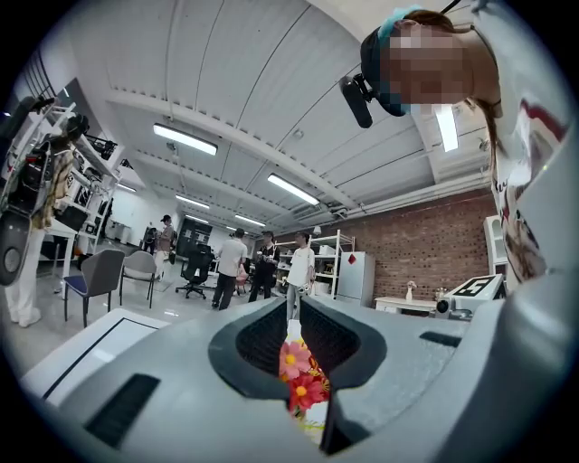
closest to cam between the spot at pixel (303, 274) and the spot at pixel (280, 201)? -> the spot at pixel (303, 274)
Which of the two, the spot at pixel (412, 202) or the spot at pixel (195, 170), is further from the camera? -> the spot at pixel (195, 170)
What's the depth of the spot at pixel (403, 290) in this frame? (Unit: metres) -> roughly 2.03m
